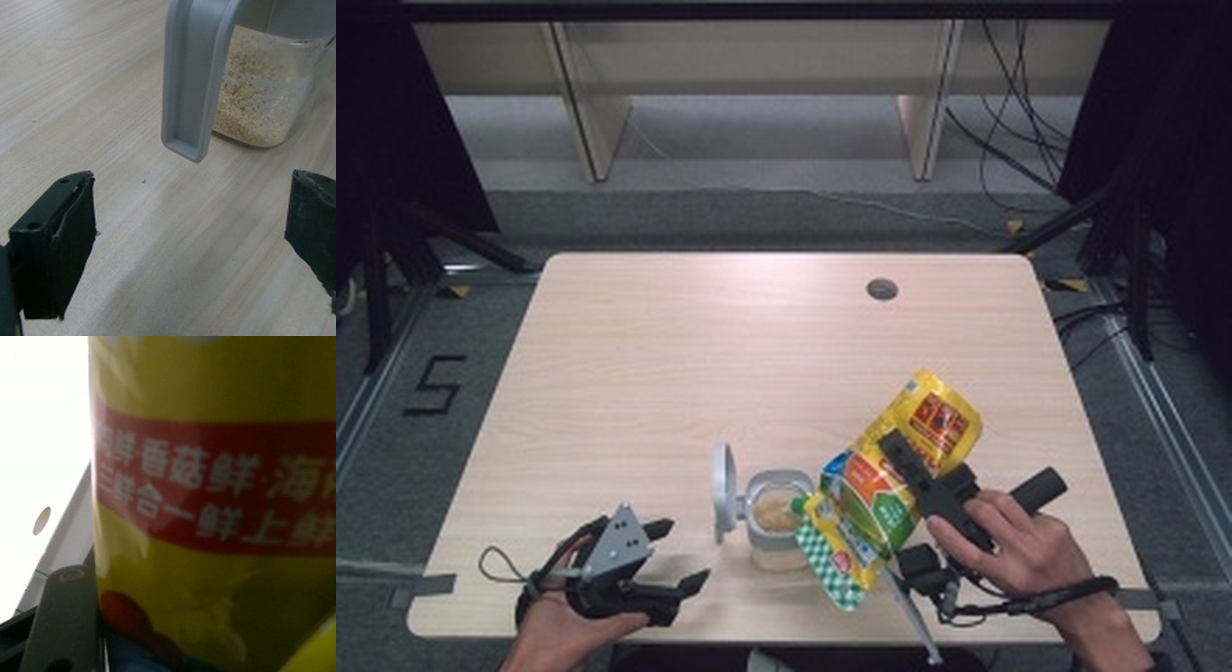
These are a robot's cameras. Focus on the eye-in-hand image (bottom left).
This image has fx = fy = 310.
Please report the distance between the lens and the spot at 122,638. A rough figure will do.
Answer: around 7 centimetres
Which is the far one, the spot at 46,351 or the spot at 42,426?
Answer: the spot at 42,426
Say how far the spot at 46,351 is from the spot at 42,426. A rough figure will do.
Answer: around 9 centimetres
